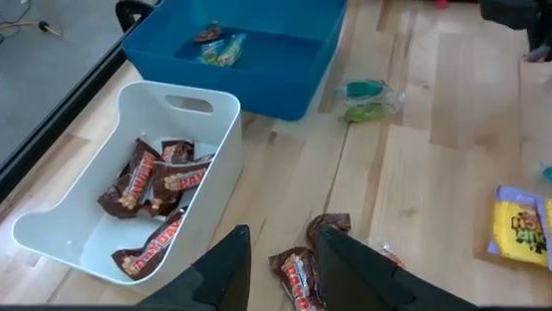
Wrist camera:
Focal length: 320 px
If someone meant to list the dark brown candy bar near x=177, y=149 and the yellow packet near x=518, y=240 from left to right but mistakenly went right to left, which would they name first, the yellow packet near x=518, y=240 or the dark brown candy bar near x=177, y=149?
The yellow packet.
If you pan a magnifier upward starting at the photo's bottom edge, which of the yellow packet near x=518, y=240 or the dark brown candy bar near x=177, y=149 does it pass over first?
The yellow packet.
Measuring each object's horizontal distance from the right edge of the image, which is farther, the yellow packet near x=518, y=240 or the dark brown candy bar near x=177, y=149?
The dark brown candy bar.
